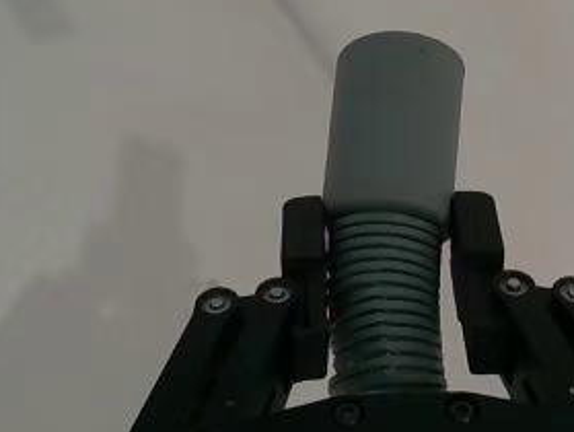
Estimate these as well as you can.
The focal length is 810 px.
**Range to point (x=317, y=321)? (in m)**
0.152 m

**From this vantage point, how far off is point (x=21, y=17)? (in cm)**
29.2 cm

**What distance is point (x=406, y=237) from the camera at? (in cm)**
15.5 cm

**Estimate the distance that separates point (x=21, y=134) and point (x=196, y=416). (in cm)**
16.7 cm

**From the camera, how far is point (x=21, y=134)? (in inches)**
10.7 in

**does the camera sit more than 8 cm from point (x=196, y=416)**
yes

